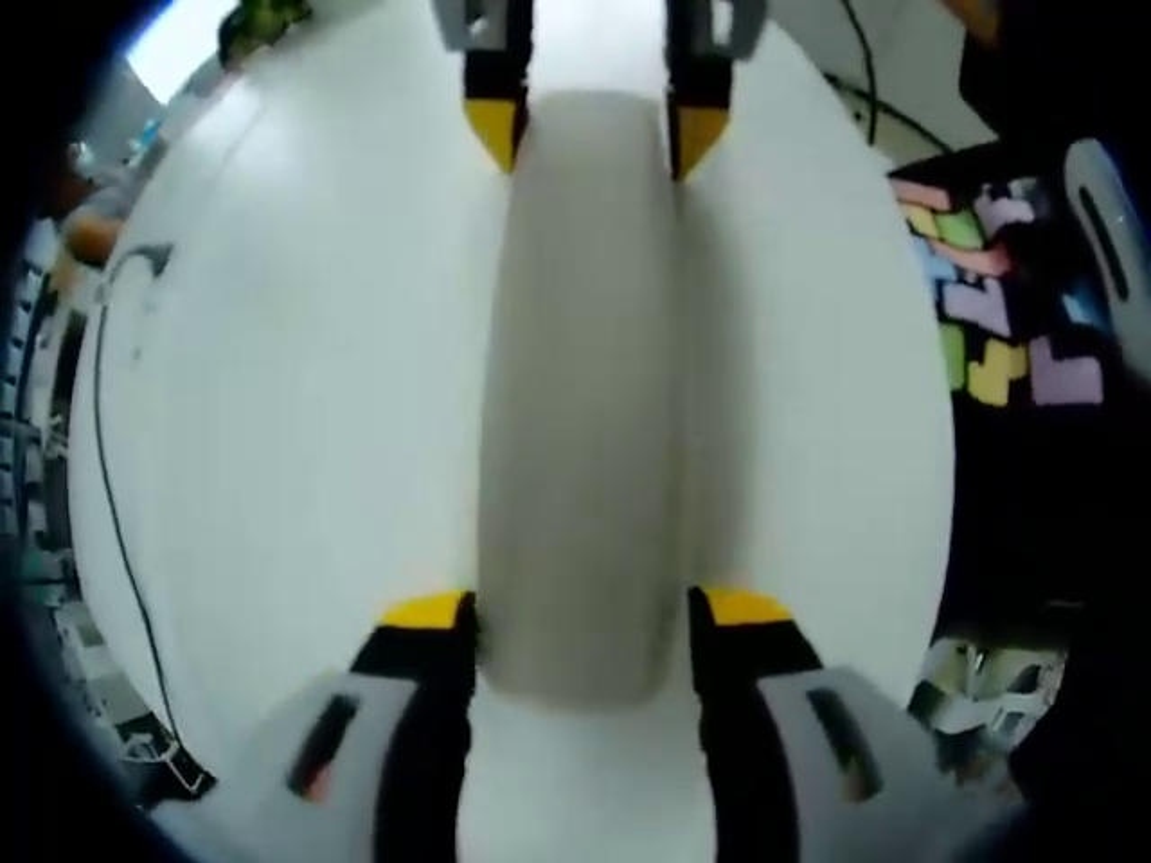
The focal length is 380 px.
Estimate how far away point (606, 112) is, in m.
0.11
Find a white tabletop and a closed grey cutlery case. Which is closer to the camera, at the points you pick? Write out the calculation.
White tabletop: at (288, 396), depth ≈ 12.7 cm
Closed grey cutlery case: at (579, 387), depth ≈ 9.3 cm
Compare the depths: 9.3 < 12.7
Closer: closed grey cutlery case
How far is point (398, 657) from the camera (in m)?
0.07
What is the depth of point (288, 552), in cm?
11.8
